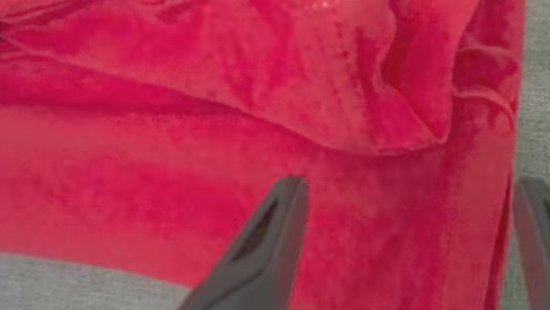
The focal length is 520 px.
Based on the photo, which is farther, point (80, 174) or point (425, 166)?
point (80, 174)

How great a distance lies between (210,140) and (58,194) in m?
0.058

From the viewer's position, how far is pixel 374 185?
5.64 inches

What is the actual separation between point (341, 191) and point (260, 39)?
0.047m

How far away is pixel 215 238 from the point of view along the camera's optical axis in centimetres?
16.7

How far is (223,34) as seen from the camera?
14.2 cm

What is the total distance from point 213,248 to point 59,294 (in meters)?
0.069

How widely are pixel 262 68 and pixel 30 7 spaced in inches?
3.01

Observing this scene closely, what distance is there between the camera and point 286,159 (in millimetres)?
155

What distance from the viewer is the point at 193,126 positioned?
169 mm

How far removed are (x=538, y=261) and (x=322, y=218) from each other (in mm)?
75

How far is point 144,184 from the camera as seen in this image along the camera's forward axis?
177mm

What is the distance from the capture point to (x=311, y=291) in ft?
0.500

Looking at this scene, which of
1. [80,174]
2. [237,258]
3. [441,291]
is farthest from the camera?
[80,174]

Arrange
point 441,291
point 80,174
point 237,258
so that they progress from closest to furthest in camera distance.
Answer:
point 237,258
point 441,291
point 80,174

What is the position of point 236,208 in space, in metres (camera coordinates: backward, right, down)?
(-0.163, -0.011, 0.016)

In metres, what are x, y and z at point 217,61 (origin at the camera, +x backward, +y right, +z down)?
(-0.145, -0.015, -0.025)

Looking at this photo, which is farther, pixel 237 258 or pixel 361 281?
pixel 361 281

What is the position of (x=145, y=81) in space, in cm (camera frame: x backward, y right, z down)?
(-16.2, -3.6, -2.1)

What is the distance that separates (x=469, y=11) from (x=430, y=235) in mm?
60

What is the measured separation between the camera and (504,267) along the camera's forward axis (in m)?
0.131

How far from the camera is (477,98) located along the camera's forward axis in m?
0.127
